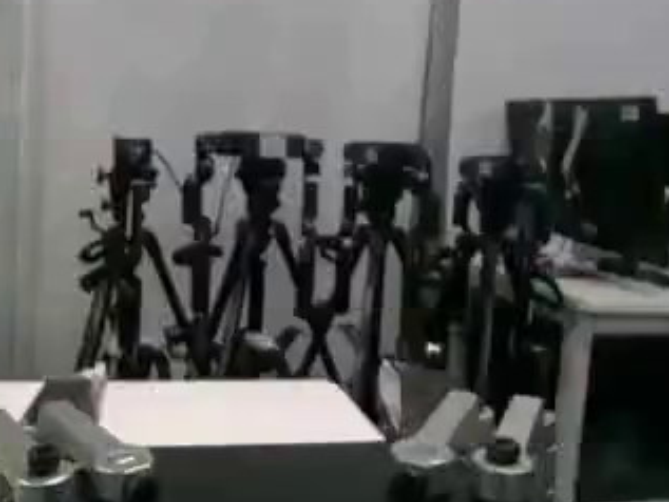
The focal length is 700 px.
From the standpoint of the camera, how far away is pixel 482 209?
160.2 centimetres

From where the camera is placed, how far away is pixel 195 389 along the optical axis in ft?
2.489

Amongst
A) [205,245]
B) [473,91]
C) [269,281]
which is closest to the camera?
[205,245]

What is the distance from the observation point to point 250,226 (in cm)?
140.1

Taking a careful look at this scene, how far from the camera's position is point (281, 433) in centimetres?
67.7

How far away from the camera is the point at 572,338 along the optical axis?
1512 millimetres

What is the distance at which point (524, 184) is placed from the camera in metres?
1.447

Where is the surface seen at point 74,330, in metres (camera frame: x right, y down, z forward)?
(-0.646, 0.198, 1.673)

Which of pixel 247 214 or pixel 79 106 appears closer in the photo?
pixel 247 214

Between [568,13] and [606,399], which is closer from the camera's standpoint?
[606,399]

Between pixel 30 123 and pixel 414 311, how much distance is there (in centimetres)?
99.4

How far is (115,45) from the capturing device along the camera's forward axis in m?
1.663

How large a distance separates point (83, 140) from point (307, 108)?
23.30 inches

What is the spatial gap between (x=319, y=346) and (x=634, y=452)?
769 mm

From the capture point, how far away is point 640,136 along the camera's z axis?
60.24 inches

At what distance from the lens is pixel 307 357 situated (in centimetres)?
152.9

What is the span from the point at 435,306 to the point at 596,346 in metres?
0.390

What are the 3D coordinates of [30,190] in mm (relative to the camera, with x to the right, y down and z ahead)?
(-733, -144, 1600)

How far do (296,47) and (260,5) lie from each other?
0.143 metres

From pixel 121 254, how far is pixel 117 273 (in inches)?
1.36

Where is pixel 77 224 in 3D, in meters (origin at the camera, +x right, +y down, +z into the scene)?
(-0.638, -0.065, 1.663)

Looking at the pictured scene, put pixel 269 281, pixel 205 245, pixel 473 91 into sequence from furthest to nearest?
pixel 473 91, pixel 269 281, pixel 205 245

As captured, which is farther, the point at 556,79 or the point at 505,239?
the point at 556,79
